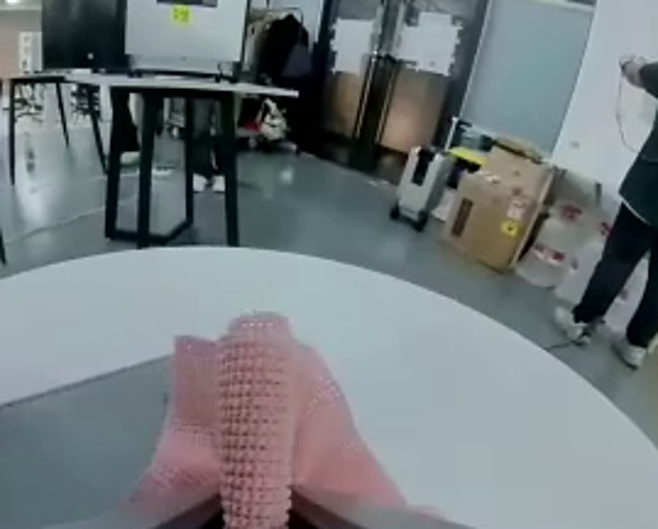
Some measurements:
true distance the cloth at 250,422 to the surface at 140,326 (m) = 0.13
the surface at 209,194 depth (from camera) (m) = 2.42
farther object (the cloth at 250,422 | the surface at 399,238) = surface at 399,238
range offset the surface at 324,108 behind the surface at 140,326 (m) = 4.04
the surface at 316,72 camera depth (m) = 4.09
